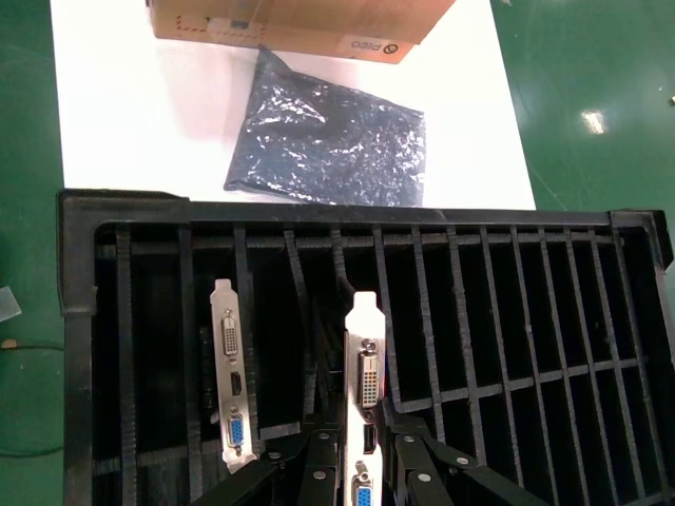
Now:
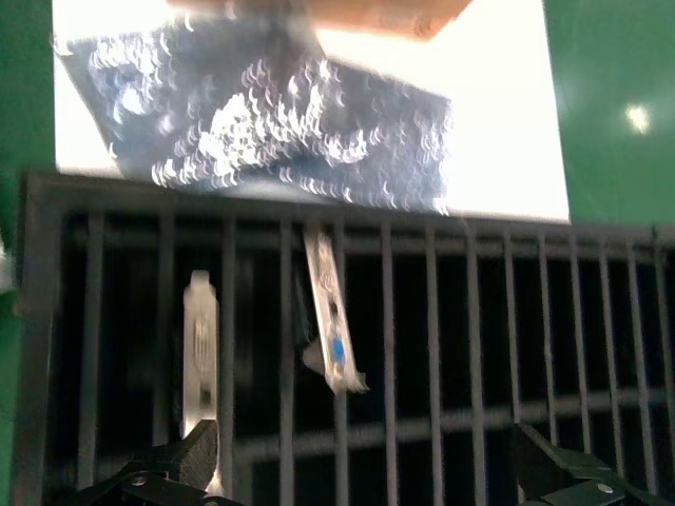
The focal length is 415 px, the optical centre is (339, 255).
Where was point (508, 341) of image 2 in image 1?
[493, 321]
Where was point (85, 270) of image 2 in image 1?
[113, 278]
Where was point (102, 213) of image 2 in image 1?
[128, 225]
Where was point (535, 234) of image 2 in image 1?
[507, 225]
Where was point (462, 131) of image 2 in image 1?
[434, 139]
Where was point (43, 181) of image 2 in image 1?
[75, 199]
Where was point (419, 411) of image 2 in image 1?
[419, 390]
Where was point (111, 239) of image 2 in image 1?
[136, 249]
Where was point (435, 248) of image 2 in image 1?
[420, 241]
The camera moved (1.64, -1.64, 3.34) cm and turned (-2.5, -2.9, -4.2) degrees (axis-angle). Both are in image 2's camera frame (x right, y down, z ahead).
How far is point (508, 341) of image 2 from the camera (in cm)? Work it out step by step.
In image 1: (493, 321)
Lens distortion: small
Without the rotation = (493, 321) rotated by (2.5, 2.9, 4.2) degrees = (512, 316)
Disparity in y = 316 - 341 = -25 px
Pixels from centre = 316 - 255 = 61 px
Depth = (focal length * move down - pixels from centre * move ahead) / disparity = (415 * (-1.64) - 61 * 3.34) / (-25) = (-680.6 - 203.74) / (-25) = -884.34 / (-25) = 35.4 cm
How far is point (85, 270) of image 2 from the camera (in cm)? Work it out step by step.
In image 1: (113, 278)
Lens distortion: small
Without the rotation = (113, 278) rotated by (2.5, 2.9, 4.2) degrees = (139, 244)
Disparity in x = 139 - 85 = 54 px
Pixels from centre = 139 - 339 = -200 px
Depth = (focal length * move right - pixels from centre * move ahead) / disparity = (415 * 1.64 - (-200) * 3.34) / 54 = (680.6 - (-668)) / 54 = 1348.6 / 54 = 25.0 cm
